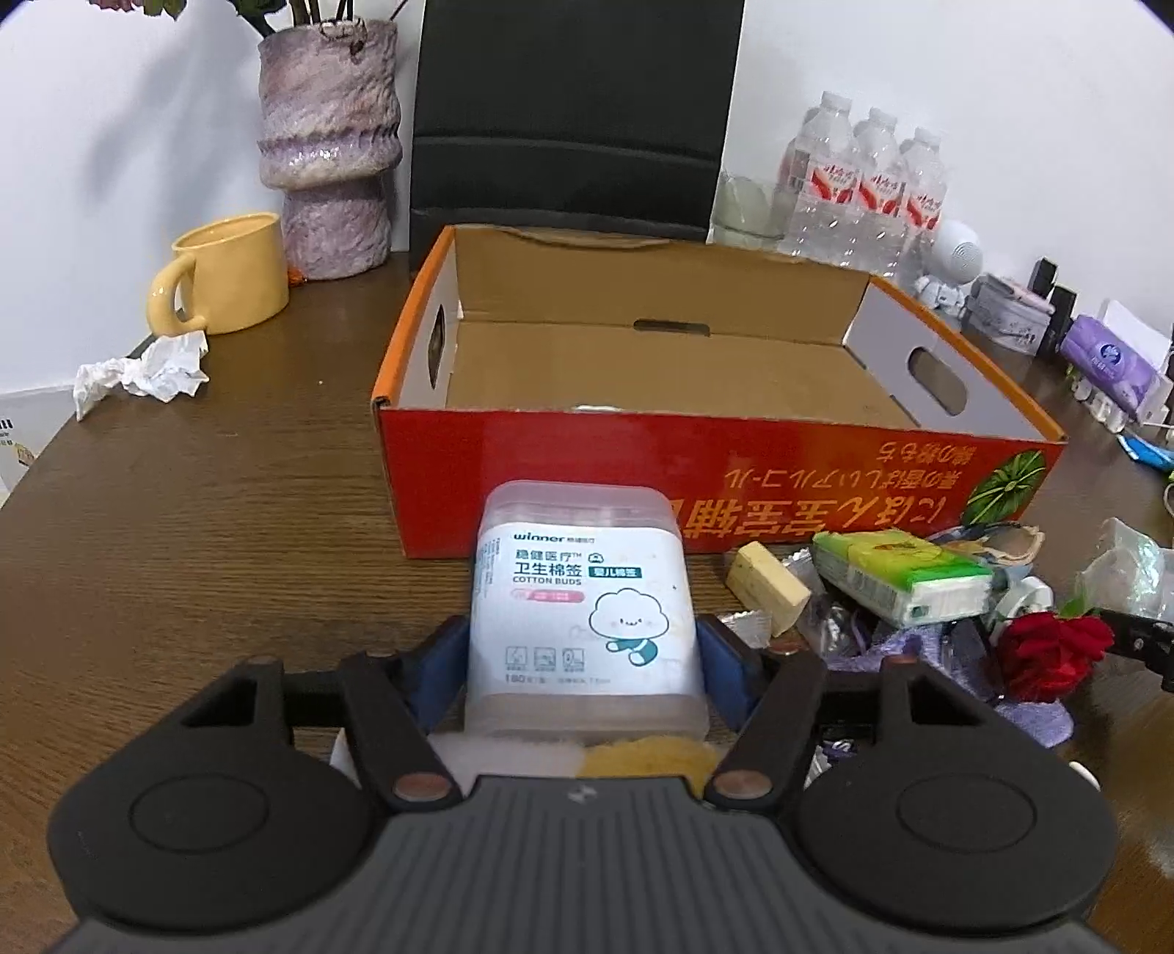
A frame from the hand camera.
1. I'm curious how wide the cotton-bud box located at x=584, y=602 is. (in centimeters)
5.9 cm.
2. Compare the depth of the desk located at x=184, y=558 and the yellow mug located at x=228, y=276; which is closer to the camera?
The desk.
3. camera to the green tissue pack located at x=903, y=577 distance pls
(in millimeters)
163 mm.
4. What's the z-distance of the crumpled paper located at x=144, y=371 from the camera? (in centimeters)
27.4 cm.
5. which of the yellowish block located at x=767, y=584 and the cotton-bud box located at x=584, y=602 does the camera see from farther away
The yellowish block.
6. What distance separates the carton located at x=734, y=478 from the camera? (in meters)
0.193 m.
